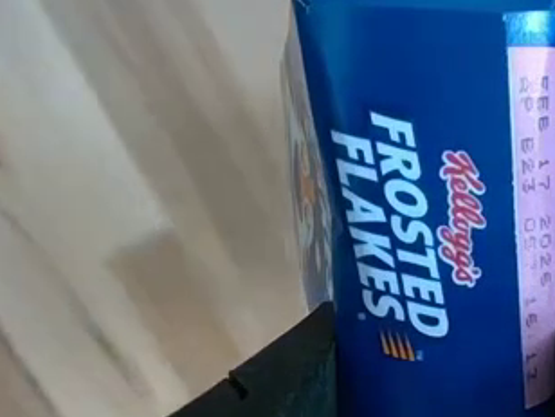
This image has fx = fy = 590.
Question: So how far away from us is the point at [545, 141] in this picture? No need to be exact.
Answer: Roughly 8 cm.

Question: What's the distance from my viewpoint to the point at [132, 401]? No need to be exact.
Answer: Roughly 27 cm.

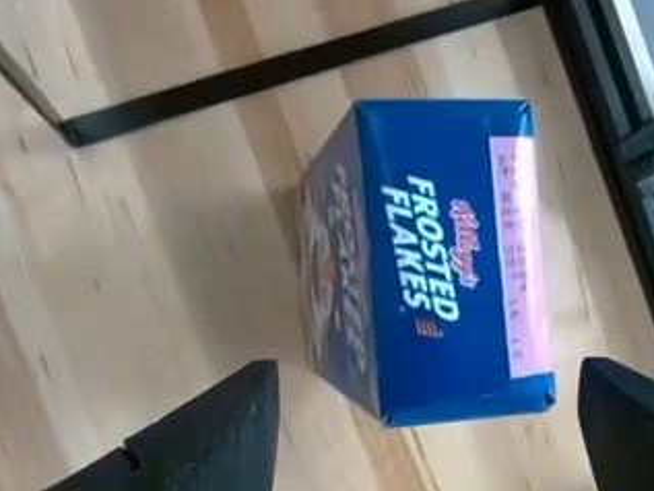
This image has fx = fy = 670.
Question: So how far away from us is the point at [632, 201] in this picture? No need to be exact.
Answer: Roughly 28 cm.

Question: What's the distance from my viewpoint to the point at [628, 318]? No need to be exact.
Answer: Roughly 29 cm.

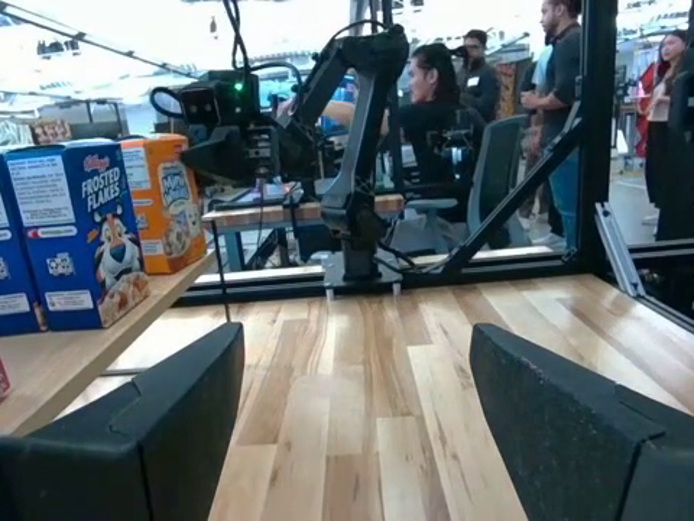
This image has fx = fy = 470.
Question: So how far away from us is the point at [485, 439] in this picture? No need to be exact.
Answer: Roughly 40 cm.

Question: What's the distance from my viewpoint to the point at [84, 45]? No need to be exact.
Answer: Roughly 384 cm.

